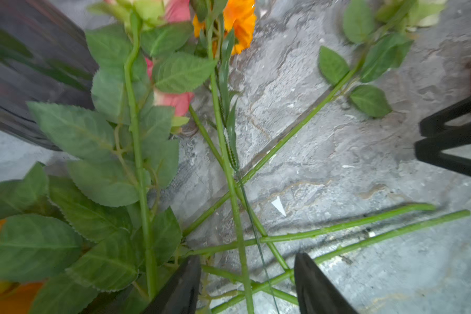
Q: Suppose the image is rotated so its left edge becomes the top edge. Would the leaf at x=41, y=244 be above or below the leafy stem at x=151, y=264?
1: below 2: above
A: 2: above
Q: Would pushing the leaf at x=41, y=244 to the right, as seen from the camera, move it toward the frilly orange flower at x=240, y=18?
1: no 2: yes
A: 2: yes
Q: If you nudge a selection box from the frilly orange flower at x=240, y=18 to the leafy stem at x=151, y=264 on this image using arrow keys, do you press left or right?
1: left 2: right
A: 1: left
